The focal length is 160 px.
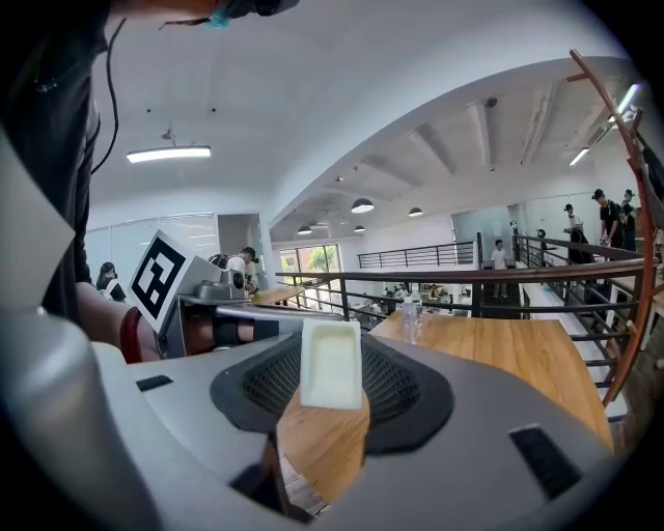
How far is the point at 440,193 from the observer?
5038 millimetres

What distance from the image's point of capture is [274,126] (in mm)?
2058

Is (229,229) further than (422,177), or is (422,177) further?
(422,177)

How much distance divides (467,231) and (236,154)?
7.69 metres

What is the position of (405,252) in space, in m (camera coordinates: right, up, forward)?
(3.063, 0.326, 6.434)

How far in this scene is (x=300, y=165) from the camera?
6.587ft

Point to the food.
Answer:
[332,363]

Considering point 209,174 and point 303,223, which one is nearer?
point 209,174

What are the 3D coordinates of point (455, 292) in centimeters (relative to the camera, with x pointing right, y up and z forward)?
(481.1, -130.4, 523.3)

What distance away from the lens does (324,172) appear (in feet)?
5.19

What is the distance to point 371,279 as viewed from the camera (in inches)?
53.68

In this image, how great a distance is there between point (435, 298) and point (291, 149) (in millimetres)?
7962

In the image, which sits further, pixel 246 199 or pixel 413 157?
pixel 413 157

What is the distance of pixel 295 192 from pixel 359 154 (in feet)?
3.87

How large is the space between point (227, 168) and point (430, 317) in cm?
394.2

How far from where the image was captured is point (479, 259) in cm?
421.0

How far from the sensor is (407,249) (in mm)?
6311

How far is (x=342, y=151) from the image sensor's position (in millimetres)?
1321
